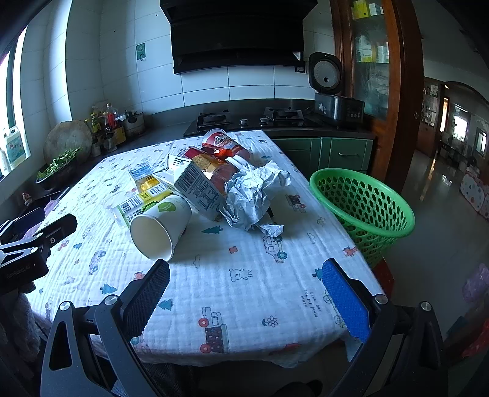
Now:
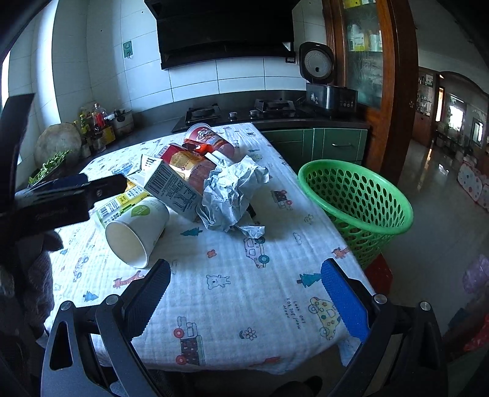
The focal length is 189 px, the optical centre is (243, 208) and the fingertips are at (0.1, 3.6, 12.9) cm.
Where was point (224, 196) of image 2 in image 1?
[249, 196]
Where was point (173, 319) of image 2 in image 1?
[198, 309]
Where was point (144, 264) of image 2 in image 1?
[168, 257]
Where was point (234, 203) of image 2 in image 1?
[258, 203]
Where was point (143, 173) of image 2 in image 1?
[171, 172]
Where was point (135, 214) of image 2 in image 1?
[163, 210]
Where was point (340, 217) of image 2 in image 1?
[348, 220]
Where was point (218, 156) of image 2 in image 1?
[239, 160]
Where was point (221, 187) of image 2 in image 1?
[246, 188]
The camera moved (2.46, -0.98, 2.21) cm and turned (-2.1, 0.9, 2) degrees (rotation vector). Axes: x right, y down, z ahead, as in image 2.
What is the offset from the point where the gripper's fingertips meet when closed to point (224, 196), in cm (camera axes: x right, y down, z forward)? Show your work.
Same point in image 1: (249, 196)
Lens distortion: small
Without the rotation = (249, 196) rotated by (2.1, -0.9, -2) degrees = (245, 189)
Disparity in x = 245 − 224 = 21 px
Pixels from centre = 245 − 243 = 2 px
Depth = (focal length × move right − pixels from centre × move ahead) / disparity = (189 × 2.46 − 2 × 2.21) / 21 = (464.94 − 4.42) / 21 = 460.52 / 21 = 21.9 cm
Right of the camera = (x − centre x) × depth / focal length = (224 − 243) × 21.9 / 189 = -2.2 cm
Down from the camera = (y − centre y) × depth / focal length = (196 − 208) × 21.9 / 189 = -1.4 cm
Offset = (right, down, depth) − fingertips = (-2.2, -1.4, 21.9) − (0.1, 3.6, 12.9) = (-2.3, -5.0, 9.0) cm
Would closing now pinch that exact spot? no
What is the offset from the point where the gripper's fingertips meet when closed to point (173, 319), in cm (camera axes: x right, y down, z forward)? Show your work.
Same point in image 1: (198, 309)
Lens distortion: too large to triangulate
Depth by eye ≈ 16.4 cm
Right of the camera ≈ -7.4 cm
Down from the camera ≈ 11.7 cm
Offset = (right, down, depth) − fingertips = (-7.4, 11.7, 16.4) − (0.1, 3.6, 12.9) = (-7.5, 8.1, 3.5) cm
Would closing now pinch that exact spot? no
